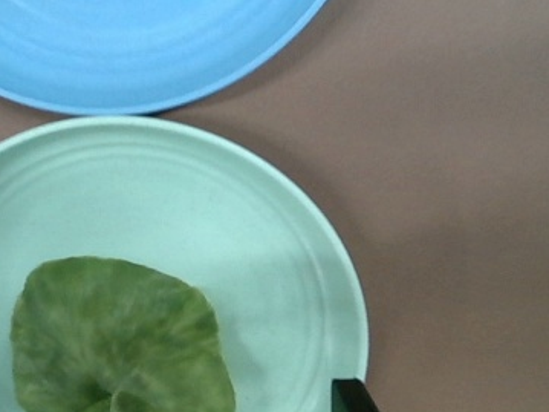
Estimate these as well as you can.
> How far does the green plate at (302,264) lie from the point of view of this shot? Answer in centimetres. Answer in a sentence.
The depth of the green plate at (302,264) is 24.9 centimetres.
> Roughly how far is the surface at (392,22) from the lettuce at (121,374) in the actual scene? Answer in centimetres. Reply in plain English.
Straight-line distance, the surface at (392,22) to the lettuce at (121,374): 17.9 centimetres.
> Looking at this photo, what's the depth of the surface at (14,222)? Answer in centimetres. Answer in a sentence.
The range from the camera to the surface at (14,222) is 23.6 centimetres.
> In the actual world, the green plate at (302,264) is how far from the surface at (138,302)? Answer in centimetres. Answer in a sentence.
The straight-line distance between the green plate at (302,264) and the surface at (138,302) is 7.0 centimetres.
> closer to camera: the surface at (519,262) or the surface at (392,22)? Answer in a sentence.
Between the surface at (519,262) and the surface at (392,22), the one that comes first in depth is the surface at (392,22).
